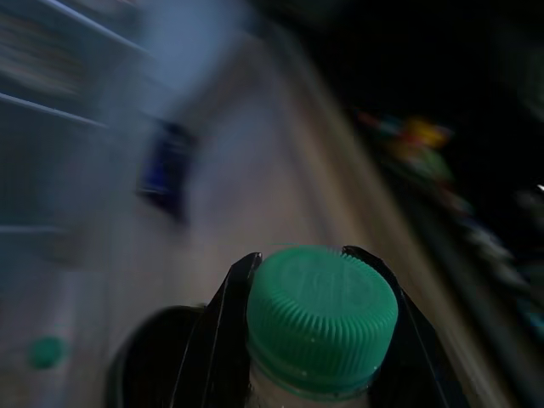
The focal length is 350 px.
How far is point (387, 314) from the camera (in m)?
0.064
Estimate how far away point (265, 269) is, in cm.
7.1
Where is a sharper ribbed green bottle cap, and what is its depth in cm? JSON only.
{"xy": [324, 310], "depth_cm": 6.2}
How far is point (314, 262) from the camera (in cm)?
7.4
